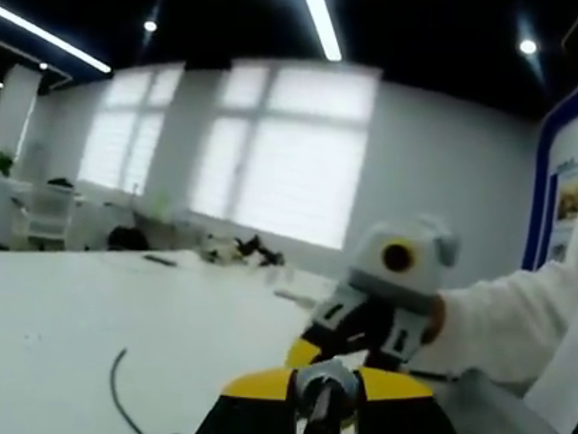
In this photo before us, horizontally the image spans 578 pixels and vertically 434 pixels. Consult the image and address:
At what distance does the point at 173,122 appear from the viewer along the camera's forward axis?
10.260 feet

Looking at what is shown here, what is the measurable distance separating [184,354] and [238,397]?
594 mm

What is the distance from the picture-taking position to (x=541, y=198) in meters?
1.796

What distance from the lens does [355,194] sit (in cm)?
251.2

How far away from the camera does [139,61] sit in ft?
11.308

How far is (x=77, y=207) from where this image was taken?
2.472 metres

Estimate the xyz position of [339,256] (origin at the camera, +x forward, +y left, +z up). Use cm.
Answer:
(250.3, -43.0, -33.5)

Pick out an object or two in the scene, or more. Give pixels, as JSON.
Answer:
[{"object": "gland", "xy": [322, 399]}]

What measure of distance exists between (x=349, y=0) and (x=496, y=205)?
2180mm

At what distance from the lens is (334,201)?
2.559 metres

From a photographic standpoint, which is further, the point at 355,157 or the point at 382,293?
the point at 355,157

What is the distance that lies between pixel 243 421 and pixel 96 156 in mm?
4417

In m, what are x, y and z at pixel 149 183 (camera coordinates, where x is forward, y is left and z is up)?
(3.134, 1.595, 0.396)

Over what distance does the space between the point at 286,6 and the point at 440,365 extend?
9.795 ft

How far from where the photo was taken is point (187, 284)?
1107mm

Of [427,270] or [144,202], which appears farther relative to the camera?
[144,202]

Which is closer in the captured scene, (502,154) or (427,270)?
(427,270)

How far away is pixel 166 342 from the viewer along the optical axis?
59.9 centimetres
